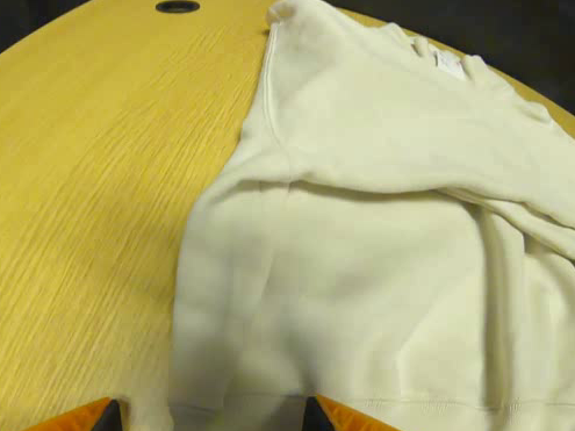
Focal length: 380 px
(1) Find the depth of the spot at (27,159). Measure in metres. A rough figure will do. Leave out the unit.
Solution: 0.21
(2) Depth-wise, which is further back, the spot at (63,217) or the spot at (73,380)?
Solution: spot at (63,217)
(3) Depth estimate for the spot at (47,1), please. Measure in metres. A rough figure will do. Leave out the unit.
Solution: 0.51
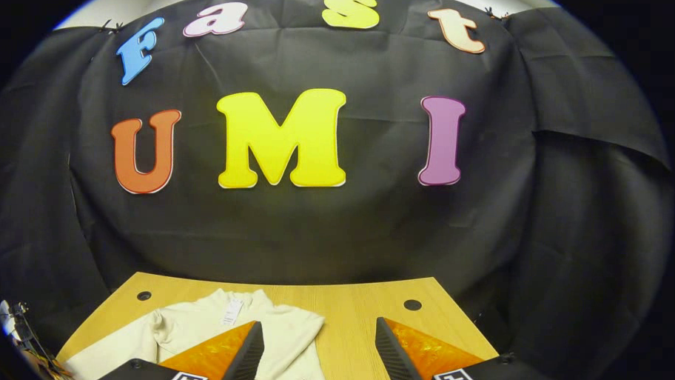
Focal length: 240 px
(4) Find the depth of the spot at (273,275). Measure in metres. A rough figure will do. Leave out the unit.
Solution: 0.71
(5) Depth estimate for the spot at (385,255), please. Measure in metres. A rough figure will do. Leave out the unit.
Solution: 0.74
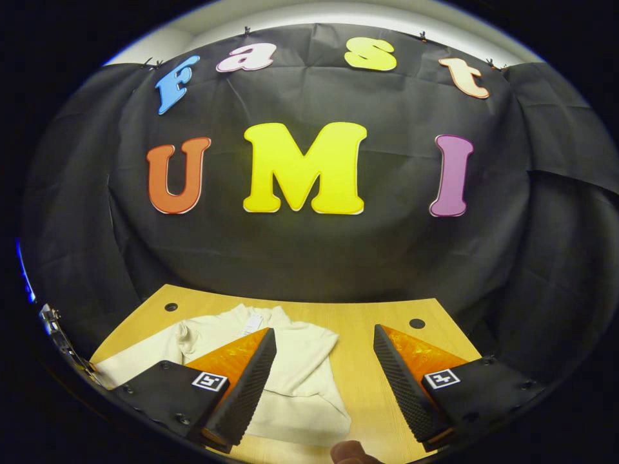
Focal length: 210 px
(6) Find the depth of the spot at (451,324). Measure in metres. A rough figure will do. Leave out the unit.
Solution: 0.51
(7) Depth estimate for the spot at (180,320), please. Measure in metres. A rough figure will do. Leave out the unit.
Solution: 0.54
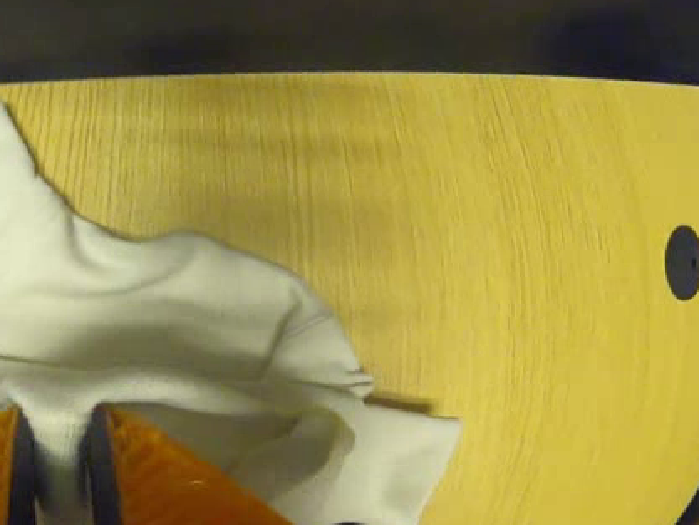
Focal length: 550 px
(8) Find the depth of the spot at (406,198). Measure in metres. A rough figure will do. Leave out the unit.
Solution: 0.32
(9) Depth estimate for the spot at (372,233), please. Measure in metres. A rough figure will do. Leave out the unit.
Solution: 0.31
